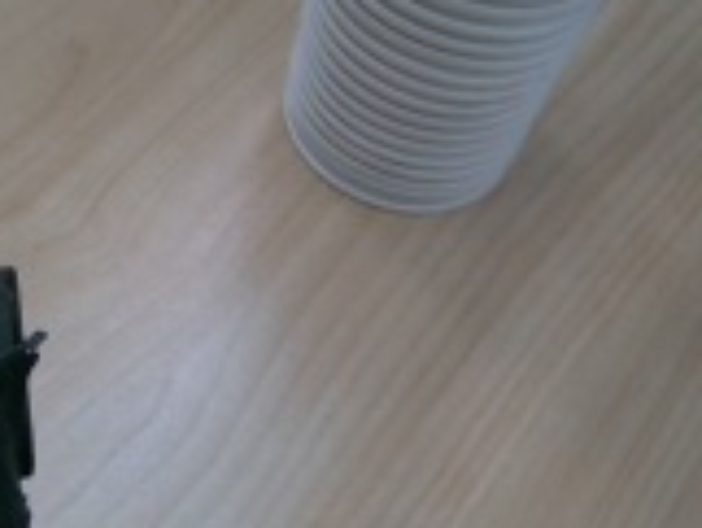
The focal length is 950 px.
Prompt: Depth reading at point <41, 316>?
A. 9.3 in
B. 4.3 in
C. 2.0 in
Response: A. 9.3 in

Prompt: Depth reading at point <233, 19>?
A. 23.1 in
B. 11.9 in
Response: B. 11.9 in

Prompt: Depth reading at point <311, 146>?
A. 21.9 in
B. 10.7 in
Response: B. 10.7 in

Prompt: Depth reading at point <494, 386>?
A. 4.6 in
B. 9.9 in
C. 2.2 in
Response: B. 9.9 in

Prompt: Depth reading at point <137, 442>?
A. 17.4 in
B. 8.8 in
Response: B. 8.8 in

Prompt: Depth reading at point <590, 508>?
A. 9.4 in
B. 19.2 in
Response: A. 9.4 in

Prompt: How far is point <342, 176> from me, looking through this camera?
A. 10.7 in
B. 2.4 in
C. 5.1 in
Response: A. 10.7 in

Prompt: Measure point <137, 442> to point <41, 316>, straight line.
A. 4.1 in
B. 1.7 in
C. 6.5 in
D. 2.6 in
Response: B. 1.7 in

